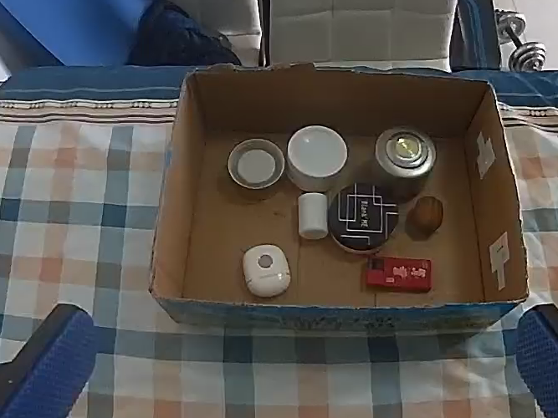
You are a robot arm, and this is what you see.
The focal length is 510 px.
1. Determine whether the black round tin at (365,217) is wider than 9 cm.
No.
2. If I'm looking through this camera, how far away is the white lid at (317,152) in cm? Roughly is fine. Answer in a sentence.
The estimated depth of the white lid at (317,152) from the camera is 55 cm.
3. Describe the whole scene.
An open cardboard box sits on a checked cloth and holds several small items, including white containers, a metallic container, a black round item, a brown roundish object and a red packet. Light-coloured padded seating or cushions and a dumbbell can be seen in the background. Parts of two dark blue gripper fingers show at the lower left and right edges.
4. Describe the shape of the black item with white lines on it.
It looks round from above, like a disc.
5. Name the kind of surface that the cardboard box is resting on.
It is resting on a checked cloth with blue, orange and white colours.
